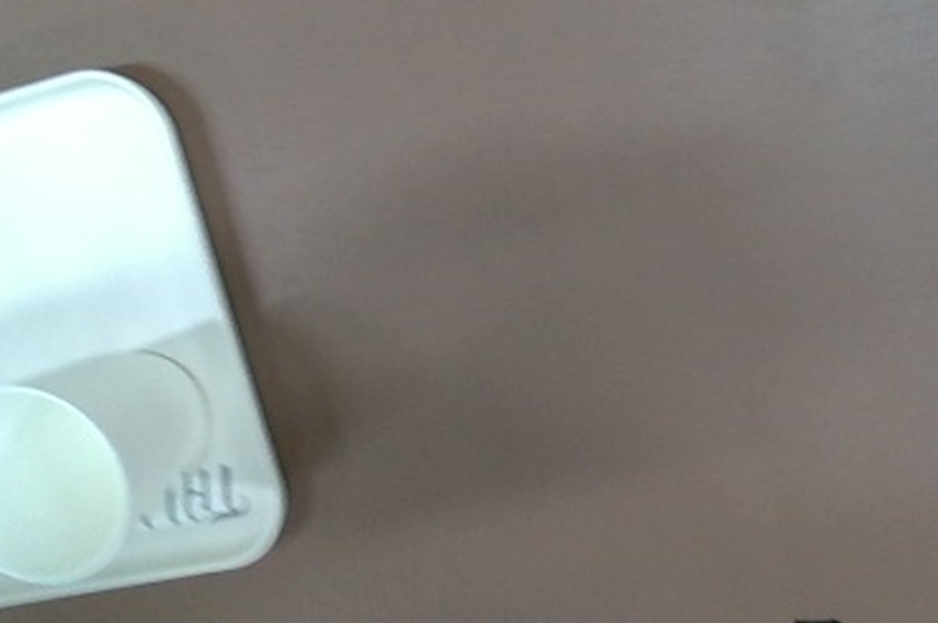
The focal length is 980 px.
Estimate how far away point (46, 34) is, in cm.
40.2
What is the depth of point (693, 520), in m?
0.405
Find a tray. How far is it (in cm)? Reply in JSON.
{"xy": [34, 203], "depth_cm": 41.3}
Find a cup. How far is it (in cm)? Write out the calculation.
Pixel: (34, 482)
Edges: (49, 373), (102, 566)
Apparent span = sqrt((102 - 49)^2 + (566 - 373)^2) = 200 px
Real span ≈ 7.3 cm
Depth = focal length * real span / apparent span = 980 * 7.3 / 200 = 35.8 cm
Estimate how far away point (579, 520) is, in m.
0.412
